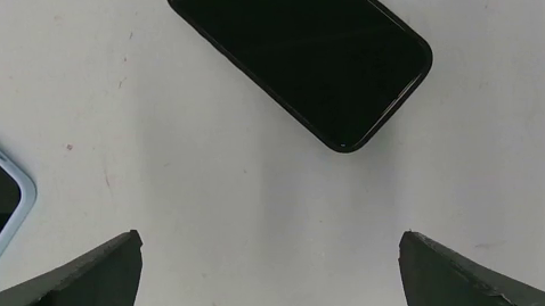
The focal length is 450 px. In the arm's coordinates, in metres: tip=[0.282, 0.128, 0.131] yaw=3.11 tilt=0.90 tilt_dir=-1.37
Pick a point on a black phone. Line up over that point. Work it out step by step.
Black phone: at (289, 18)
Where the gripper would land: (328, 214)
Offset right in the image ~ -0.021 m
Offset up in the image ~ 0.113 m
Image right, in the arm's axes = (cos(yaw), sin(yaw)) = (cos(3.11), sin(3.11)) = (-1.000, 0.032)
Image up, in the arm's axes = (-sin(yaw), cos(yaw)) = (-0.032, -1.000)
Move = offset right * image right + offset up * image up = -0.021 * (-1.000, 0.032) + 0.113 * (-0.032, -1.000) = (0.017, -0.114) m
Target = tip + move = (0.282, 0.128) + (0.017, -0.114) = (0.299, 0.014) m
Length of the move = sqrt(0.017**2 + (-0.114)**2) = 0.115 m
Already lined up (within 0.02 m)? 0.115 >= 0.02, so no
